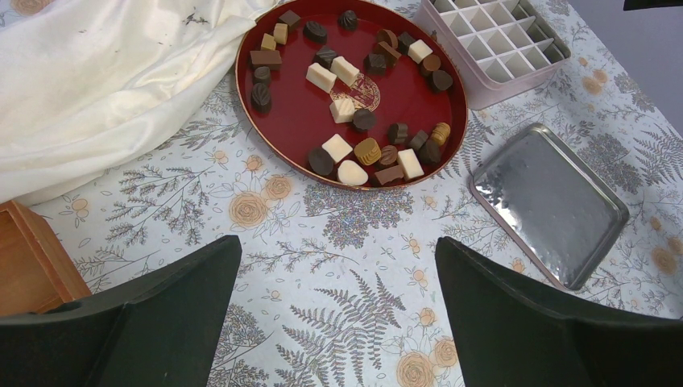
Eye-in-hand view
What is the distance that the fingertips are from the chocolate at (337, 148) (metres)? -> About 0.257 metres from the chocolate at (337, 148).
